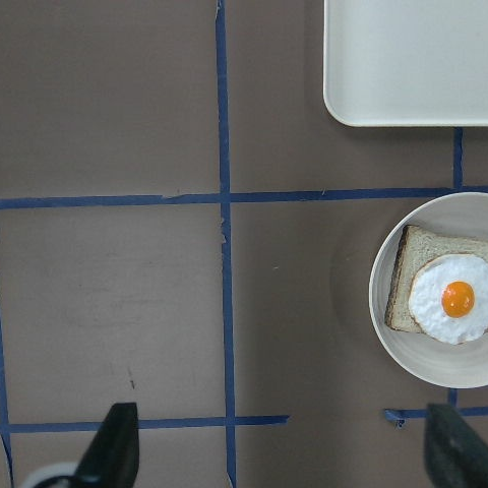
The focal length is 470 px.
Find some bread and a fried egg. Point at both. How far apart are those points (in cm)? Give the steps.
Bread: at (420, 246), depth ≈ 47.0 cm
Fried egg: at (454, 289), depth ≈ 46.5 cm
Offset across the image ≈ 5.3 cm
Depth offset = 47.0 − 46.5 = 0.5 cm
Straight-line distance = √(offset across the image² + depth offset²) = √(5.3² + 0.5²) = 5.3 cm
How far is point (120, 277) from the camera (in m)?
0.488
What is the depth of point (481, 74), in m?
0.474
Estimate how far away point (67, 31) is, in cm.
46.3
